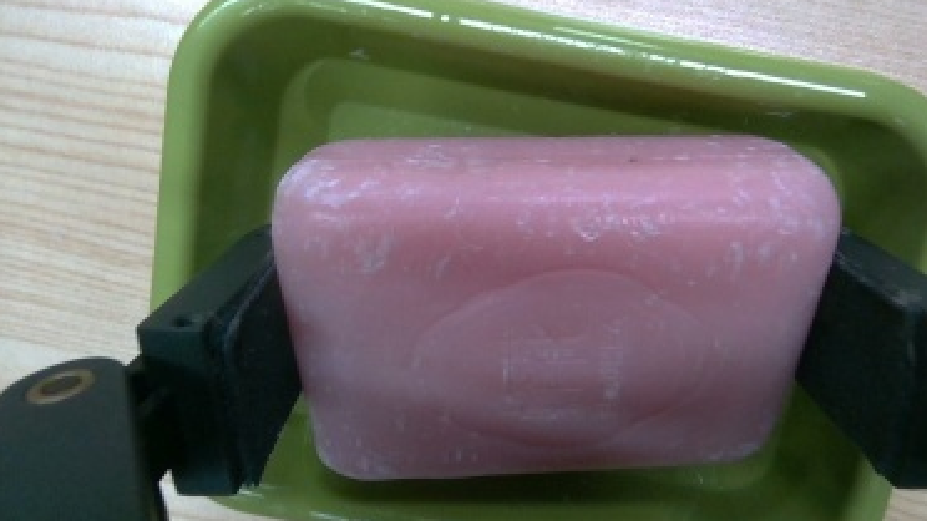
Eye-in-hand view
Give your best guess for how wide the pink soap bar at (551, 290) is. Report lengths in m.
Around 0.048 metres across.
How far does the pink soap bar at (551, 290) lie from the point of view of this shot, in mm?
Depth: 69 millimetres.
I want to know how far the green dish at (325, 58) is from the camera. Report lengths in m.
I'd estimate 0.100 metres.
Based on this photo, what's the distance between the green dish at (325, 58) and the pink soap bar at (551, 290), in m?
Close to 0.063 metres.
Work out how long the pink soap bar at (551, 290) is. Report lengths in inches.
Roughly 2.8 inches.
